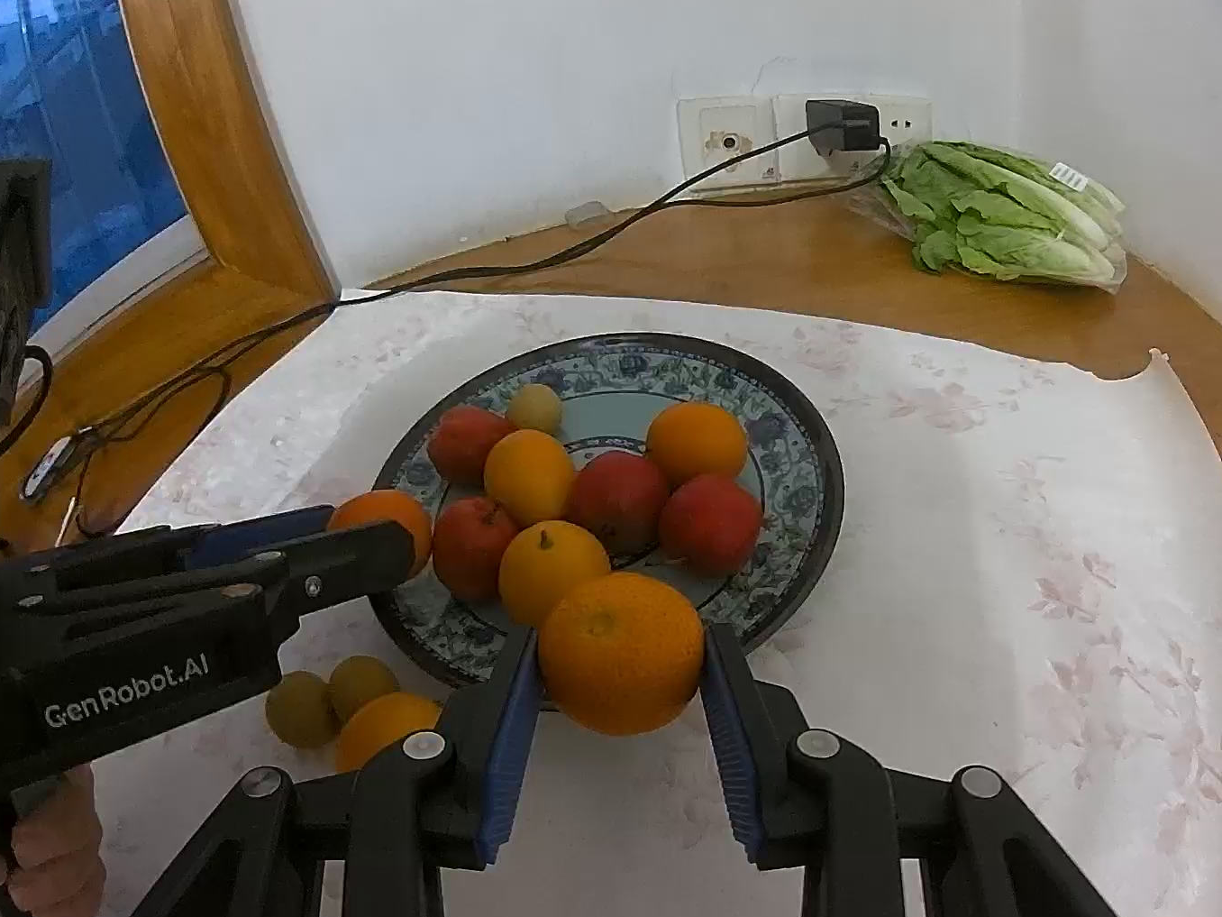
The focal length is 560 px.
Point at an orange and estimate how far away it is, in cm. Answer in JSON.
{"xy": [621, 646], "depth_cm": 10.2}
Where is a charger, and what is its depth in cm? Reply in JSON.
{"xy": [841, 125], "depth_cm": 34.3}
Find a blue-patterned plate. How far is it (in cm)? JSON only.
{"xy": [611, 381], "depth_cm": 24.9}
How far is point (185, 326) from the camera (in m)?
0.386
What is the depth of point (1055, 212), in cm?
26.0
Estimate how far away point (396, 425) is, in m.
0.268
